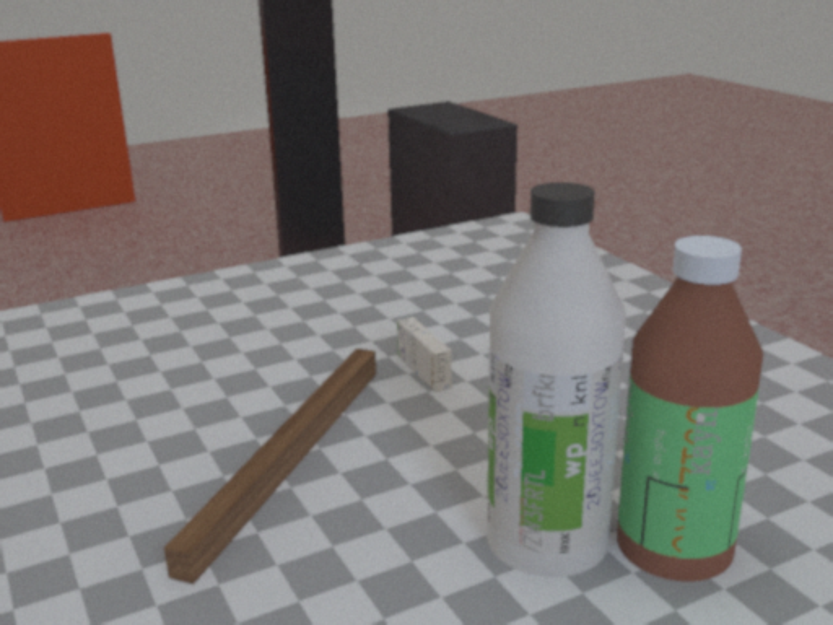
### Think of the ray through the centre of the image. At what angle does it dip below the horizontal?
24°.

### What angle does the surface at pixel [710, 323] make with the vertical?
28°.

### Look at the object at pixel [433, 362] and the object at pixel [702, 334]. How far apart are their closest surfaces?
18.3 centimetres.

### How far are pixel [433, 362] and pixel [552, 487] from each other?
21.1 centimetres.

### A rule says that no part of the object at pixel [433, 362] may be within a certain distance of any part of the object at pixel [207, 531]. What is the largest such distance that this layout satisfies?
2.6 centimetres.

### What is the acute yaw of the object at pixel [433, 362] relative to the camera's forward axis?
25°.

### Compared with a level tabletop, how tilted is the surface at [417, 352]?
89°.

